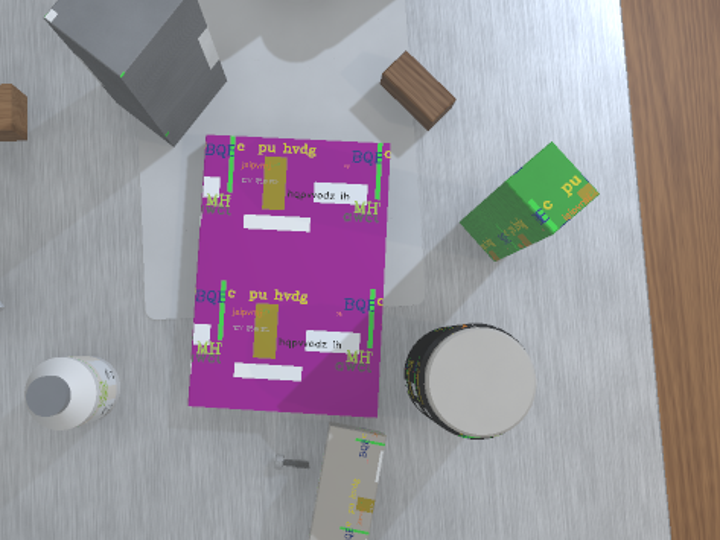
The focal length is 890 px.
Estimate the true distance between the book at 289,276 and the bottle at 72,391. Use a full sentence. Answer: The segment joining the book at 289,276 and the bottle at 72,391 has a length of 20.3 cm.
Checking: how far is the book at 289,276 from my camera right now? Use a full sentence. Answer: Seen from the camera, the book at 289,276 lies at a depth of 75.1 cm.
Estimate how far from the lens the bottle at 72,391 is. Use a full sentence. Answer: From where the picture was taken, the bottle at 72,391 is about 65.8 cm away.
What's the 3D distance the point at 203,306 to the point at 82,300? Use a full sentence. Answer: A straight line from the point at 203,306 to the point at 82,300 would be 11.2 cm long.
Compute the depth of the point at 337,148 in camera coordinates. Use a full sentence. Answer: The point at 337,148 lies at roughly 76.2 cm from the camera.
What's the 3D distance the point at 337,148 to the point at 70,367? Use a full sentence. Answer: The direct distance between the point at 337,148 and the point at 70,367 works out to 28.5 cm.
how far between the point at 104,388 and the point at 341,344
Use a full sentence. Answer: As the crow flies, the point at 104,388 to the point at 341,344 is 19.8 cm.
